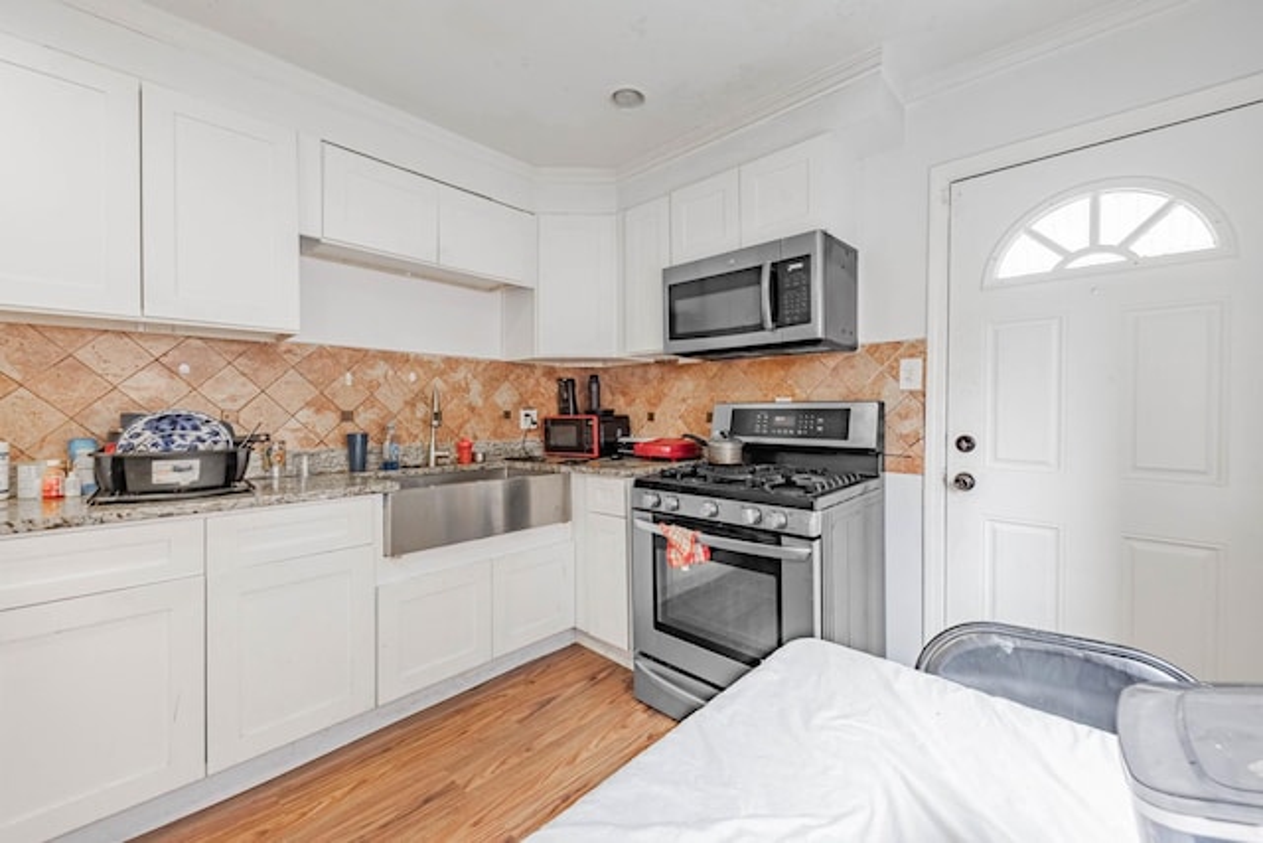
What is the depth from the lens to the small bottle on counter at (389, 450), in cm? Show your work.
Edges: (390, 423), (390, 471)
True size parallel to the image plane ~ 22.5 cm
Size in the image = 471 - 423 = 48 px
Focal length ~ 530 px
Depth = focal length * true size / size in the image = 530 * 22.5 / 48 = 248.4 cm
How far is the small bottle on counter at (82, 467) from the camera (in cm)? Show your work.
Edges: (82, 436), (82, 496)
True size parallel to the image plane ~ 19.2 cm
Size in the image = 496 - 436 = 60 px
Depth = focal length * true size / size in the image = 530 * 19.2 / 60 = 169.6 cm
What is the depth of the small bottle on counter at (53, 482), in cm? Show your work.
Edges: (55, 459), (52, 500)
True size parallel to the image plane ~ 12.7 cm
Size in the image = sqrt((55 - 52)**2 + (500 - 459)**2) = 41 px
Depth = focal length * true size / size in the image = 530 * 12.7 / 41 = 164.2 cm
